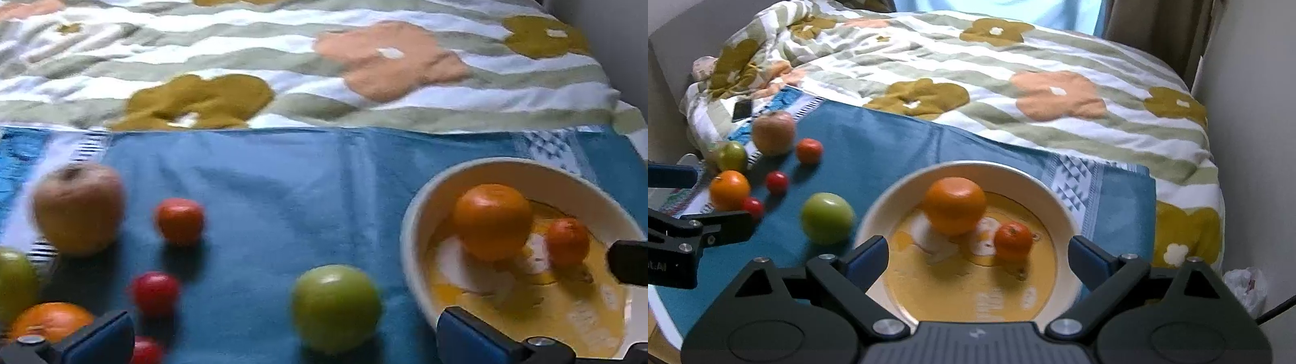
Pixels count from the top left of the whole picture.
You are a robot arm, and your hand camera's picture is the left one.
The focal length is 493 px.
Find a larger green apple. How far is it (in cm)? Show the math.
Position in the image: (337, 307)
Opposite edges: (291, 320), (380, 296)
Size in pixels = sqrt((380 - 291)^2 + (320 - 296)^2) = 92 px
Real size: about 5.3 cm
Depth = focal length * real size / size in pixels = 493 * 5.3 / 92 = 28.4 cm
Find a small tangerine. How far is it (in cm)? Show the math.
Position in the image: (178, 219)
Opposite edges: (153, 223), (205, 223)
Size in pixels = 205 - 153 = 52 px
Real size: about 3.7 cm
Depth = focal length * real size / size in pixels = 493 * 3.7 / 52 = 35.1 cm
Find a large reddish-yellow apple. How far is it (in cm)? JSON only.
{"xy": [80, 213], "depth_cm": 31.6}
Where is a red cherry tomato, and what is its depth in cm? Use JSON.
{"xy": [154, 293], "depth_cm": 30.1}
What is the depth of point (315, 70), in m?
0.854
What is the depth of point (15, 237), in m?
0.362
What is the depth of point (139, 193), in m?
0.396
